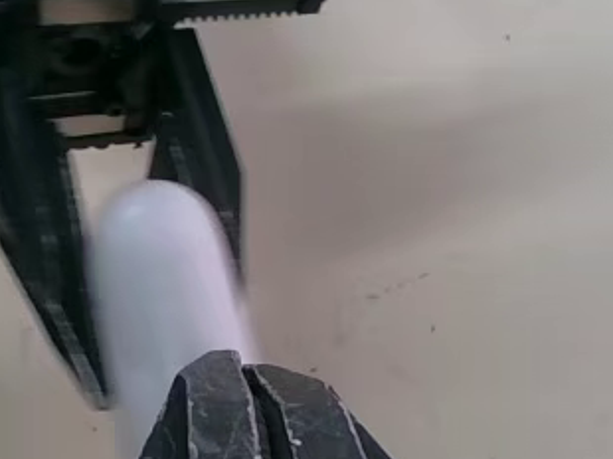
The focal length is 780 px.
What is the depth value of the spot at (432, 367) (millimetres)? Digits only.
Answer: 206
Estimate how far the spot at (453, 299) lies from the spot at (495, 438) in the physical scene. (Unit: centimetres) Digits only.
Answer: 3.9
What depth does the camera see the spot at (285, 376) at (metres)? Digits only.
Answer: 0.081
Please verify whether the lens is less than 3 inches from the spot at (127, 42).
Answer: no
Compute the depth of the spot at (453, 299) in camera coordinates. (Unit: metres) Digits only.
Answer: 0.217
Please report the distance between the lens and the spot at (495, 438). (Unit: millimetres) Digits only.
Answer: 198
